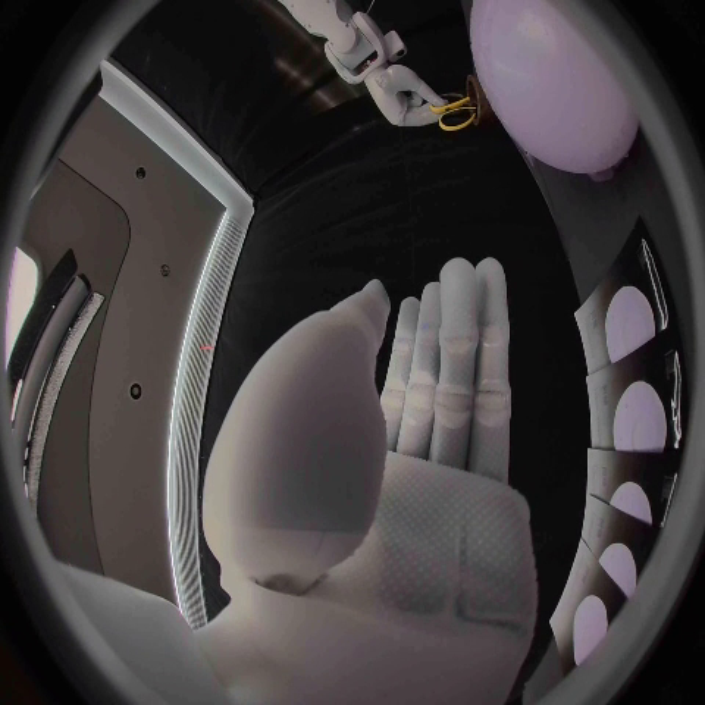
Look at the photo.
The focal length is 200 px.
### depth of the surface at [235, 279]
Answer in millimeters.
1290 mm

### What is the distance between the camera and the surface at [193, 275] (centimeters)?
105.5 cm

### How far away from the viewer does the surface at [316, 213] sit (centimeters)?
99.1 cm

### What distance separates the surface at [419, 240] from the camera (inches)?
26.8 in

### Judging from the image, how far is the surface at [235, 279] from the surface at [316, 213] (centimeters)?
76.0 cm

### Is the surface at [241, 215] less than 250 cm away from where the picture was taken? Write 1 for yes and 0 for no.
1

